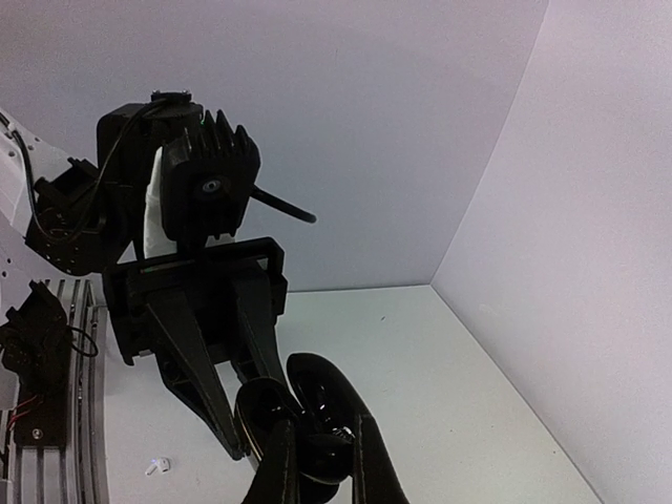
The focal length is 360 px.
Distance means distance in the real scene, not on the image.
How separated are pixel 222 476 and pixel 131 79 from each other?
50.5 cm

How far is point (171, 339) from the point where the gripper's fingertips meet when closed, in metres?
0.085

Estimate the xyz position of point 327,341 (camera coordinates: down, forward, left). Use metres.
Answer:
(0.154, 0.612, 0.003)

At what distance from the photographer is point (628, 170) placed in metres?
0.436

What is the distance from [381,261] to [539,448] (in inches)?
19.42

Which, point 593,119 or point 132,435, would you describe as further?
point 593,119

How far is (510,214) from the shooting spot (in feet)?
2.193

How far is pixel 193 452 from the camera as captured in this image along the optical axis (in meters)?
0.380

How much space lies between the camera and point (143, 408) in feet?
1.322

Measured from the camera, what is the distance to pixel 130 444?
0.355m

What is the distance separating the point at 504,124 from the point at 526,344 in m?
0.455

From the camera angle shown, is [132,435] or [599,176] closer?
[132,435]

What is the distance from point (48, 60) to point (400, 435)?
70.8 centimetres

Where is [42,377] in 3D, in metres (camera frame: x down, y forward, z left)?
(0.148, 0.317, 0.339)

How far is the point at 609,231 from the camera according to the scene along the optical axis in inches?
18.74

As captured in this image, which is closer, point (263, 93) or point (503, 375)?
point (263, 93)

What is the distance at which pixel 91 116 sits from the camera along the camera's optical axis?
381mm

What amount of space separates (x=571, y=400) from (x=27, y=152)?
0.833 m

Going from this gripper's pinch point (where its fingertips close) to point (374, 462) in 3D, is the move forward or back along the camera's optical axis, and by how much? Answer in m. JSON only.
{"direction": "back", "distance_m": 0.023}

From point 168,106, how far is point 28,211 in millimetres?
136

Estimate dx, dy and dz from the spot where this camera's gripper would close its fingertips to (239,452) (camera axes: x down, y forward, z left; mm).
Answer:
(29, 35, 35)

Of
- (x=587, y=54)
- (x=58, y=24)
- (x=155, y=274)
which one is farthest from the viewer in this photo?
(x=587, y=54)

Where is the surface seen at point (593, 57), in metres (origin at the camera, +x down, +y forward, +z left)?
(-0.349, 0.458, -0.474)

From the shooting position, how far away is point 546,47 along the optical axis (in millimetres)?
545

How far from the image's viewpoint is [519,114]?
631 mm

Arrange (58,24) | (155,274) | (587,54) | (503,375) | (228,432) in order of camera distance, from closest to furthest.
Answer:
1. (228,432)
2. (155,274)
3. (58,24)
4. (587,54)
5. (503,375)

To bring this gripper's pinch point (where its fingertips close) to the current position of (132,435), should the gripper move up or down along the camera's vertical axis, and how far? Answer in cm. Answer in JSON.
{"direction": "down", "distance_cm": 17.7}
